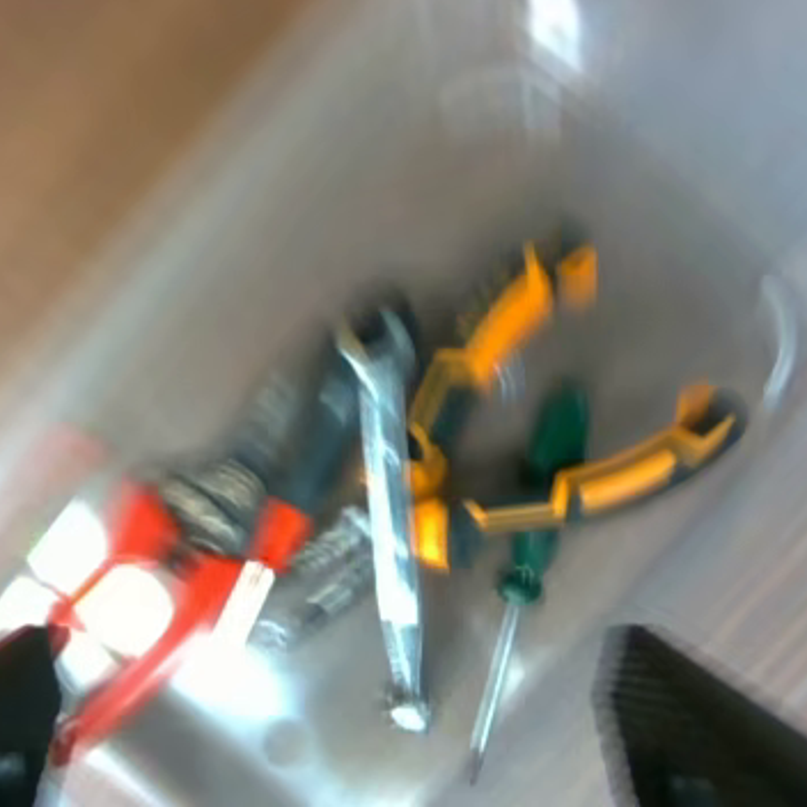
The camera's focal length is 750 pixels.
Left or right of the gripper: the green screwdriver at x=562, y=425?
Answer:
I'd say right.
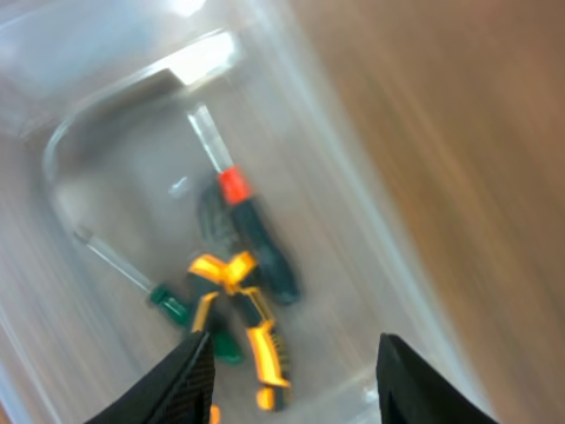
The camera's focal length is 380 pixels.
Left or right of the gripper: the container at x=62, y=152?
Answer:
I'd say left.
